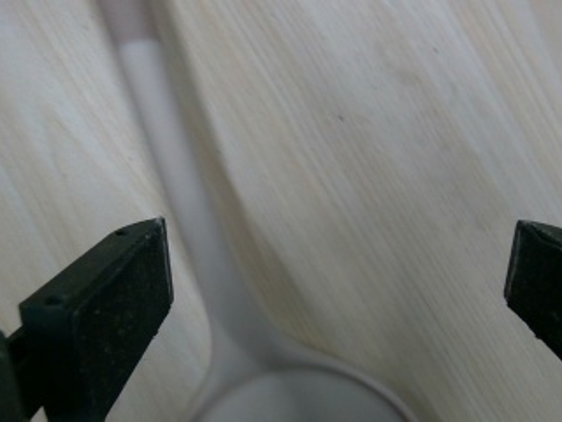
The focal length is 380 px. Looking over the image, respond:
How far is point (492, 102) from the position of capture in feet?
0.440

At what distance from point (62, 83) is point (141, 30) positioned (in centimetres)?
3.3

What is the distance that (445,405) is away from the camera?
13.5cm

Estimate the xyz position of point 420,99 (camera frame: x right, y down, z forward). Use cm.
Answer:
(5.1, -4.0, 13.5)

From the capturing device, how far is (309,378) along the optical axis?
0.135 m

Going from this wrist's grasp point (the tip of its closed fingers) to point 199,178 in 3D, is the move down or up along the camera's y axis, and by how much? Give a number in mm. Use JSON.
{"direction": "up", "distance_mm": 18}

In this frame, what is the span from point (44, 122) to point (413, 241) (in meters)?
0.137

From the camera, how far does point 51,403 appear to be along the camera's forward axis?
0.063 meters

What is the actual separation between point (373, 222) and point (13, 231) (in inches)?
4.96

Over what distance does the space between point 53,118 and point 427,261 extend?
0.142 meters

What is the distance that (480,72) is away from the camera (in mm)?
134

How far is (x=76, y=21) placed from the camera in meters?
0.138

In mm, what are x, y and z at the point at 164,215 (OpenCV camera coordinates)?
(-41, 2, 137)

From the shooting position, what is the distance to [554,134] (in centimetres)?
13.4

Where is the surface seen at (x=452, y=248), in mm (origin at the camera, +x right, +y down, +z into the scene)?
(62, 14, 135)

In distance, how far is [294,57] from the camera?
0.446 ft

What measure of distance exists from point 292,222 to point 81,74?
0.090 m

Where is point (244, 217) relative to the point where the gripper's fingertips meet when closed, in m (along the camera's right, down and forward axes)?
(-0.028, -0.004, 0.025)

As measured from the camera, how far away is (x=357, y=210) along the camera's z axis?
0.135 meters

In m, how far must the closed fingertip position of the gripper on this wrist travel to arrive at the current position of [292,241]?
0.027

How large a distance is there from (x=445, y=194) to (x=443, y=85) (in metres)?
0.040

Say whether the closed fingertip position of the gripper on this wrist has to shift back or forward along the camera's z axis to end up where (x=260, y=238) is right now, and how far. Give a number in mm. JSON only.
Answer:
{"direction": "forward", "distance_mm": 25}
